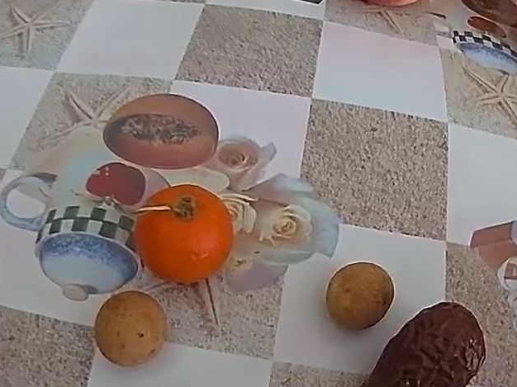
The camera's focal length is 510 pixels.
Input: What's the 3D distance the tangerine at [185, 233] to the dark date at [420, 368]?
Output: 9.1 cm
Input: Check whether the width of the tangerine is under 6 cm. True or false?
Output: True
